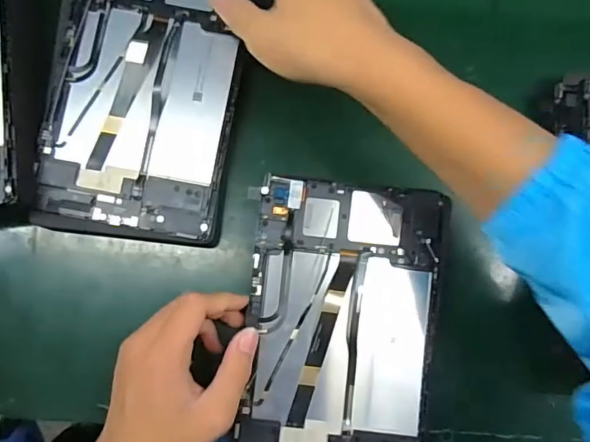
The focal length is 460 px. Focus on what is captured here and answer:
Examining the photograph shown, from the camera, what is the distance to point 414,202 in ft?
1.26

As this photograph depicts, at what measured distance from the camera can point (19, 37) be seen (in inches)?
14.53

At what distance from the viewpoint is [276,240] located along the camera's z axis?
37.1 cm

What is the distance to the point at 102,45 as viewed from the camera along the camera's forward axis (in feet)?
1.29

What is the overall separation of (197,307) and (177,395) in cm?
6.1

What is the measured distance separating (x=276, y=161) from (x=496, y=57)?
0.22m

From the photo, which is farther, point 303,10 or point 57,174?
point 57,174

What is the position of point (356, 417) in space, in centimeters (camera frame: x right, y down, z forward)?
(9.6, 31.2, 69.8)

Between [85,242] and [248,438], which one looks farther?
[85,242]

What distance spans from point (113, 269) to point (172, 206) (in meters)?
0.08

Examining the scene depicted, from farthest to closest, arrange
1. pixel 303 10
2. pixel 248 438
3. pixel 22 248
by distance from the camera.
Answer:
1. pixel 22 248
2. pixel 248 438
3. pixel 303 10

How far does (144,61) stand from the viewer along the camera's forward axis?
389 mm

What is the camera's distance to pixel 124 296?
0.39 m

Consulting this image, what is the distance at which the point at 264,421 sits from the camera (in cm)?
34.9

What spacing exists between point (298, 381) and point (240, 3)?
28.6cm

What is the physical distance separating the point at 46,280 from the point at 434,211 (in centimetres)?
33.2

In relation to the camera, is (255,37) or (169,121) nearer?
(255,37)

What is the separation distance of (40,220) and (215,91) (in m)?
0.18

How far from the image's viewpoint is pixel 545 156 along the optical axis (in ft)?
0.81

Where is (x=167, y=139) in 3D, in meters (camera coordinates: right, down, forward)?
(-0.108, -0.067, 0.384)

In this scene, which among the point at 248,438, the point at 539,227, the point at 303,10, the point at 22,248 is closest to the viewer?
the point at 539,227

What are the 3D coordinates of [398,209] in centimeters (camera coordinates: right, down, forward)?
(8.5, -0.8, 38.2)

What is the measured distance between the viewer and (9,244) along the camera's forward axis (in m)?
0.38
